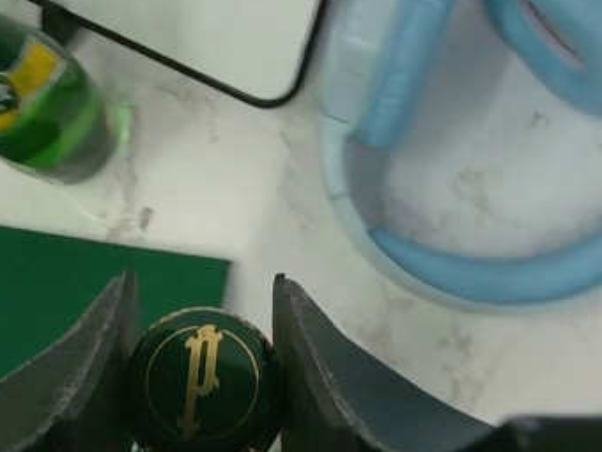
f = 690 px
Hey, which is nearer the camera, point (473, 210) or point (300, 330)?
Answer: point (300, 330)
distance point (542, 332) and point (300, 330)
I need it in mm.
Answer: roughly 299 mm
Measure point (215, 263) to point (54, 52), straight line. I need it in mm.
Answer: roughly 144 mm
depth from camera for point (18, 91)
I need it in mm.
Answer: roughly 301 mm
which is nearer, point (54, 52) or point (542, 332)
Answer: point (54, 52)
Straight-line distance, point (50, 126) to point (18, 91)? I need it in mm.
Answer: roughly 35 mm
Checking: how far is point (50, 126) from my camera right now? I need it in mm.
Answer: roughly 334 mm
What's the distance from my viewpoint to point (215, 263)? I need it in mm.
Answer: roughly 391 mm
